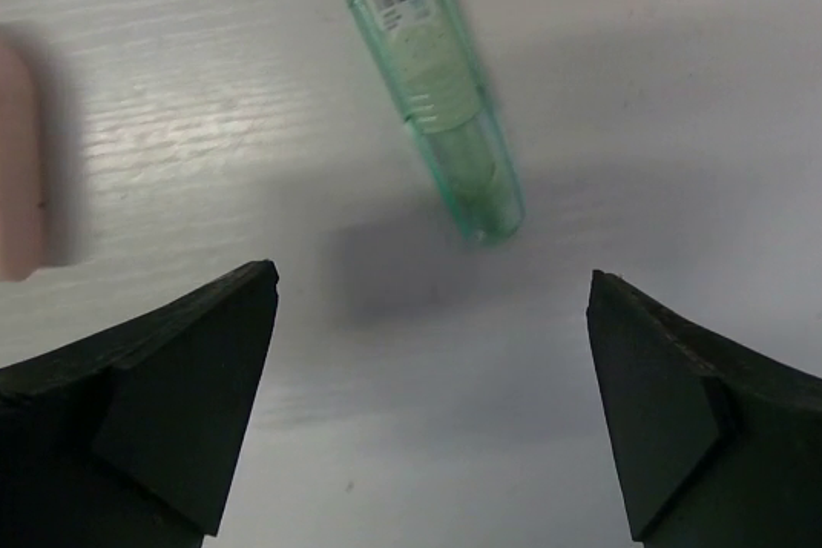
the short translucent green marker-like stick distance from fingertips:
5.5 centimeters
